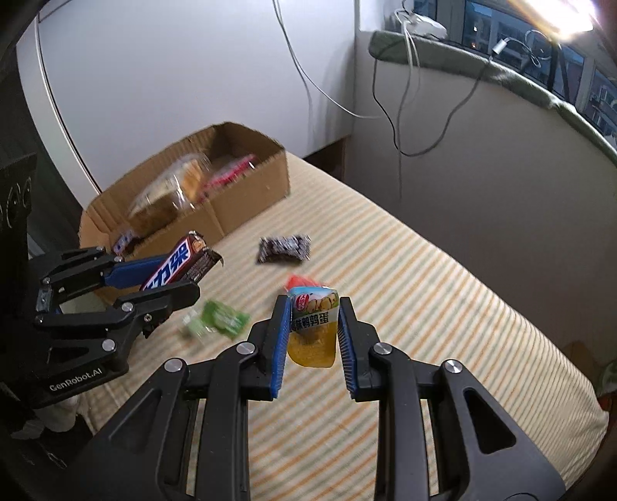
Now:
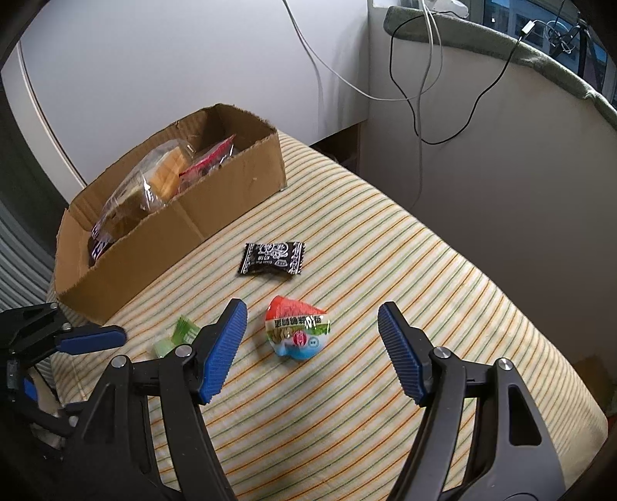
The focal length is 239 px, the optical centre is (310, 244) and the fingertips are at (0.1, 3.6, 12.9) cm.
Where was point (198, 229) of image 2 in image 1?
[220, 226]
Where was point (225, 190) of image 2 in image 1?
[246, 196]
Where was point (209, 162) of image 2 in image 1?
[233, 173]
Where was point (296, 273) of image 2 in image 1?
[306, 260]
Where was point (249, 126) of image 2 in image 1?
[257, 143]
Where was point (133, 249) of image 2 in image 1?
[168, 241]
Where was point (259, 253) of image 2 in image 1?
[275, 246]
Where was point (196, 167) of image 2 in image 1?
[223, 176]
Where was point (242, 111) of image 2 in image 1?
[252, 130]
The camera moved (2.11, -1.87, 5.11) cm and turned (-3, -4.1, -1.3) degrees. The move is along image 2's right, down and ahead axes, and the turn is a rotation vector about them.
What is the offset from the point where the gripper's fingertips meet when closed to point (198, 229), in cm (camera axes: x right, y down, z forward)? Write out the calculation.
Same point in image 1: (220, 226)
Lens distortion: too large to triangulate
Estimated depth: about 18.5 cm
Right of the camera: about -9.4 cm
Down from the camera: about -1.3 cm
From the fingertips = (right, down, depth) - fingertips = (-9.4, -1.3, 18.5) - (0.1, 3.6, 12.9) = (-9.5, -4.9, 5.6) cm
Between the fingers? no
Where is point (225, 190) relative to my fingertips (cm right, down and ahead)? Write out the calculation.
Same point in image 1: (246, 196)
Lens distortion: small
Corrected for the turn = (246, 196) rotated by (3, 4.1, 1.3) degrees = (265, 182)
Shift in x = 265 - 225 = 40 px
Pixels from centre = 265 - 310 = -45 px
Depth = (focal length * move right - pixels from centre * move ahead) / shift = (239 * 2.11 - (-45) * 5.11) / 40 = (504.29 - (-229.95)) / 40 = 734.24 / 40 = 18.4 cm
Right of the camera: about -6.9 cm
Down from the camera: about -4.4 cm
From the fingertips = (right, down, depth) - fingertips = (-6.9, -4.4, 18.4) - (0.1, 3.6, 12.9) = (-7.0, -8.0, 5.5) cm
Between the fingers? no
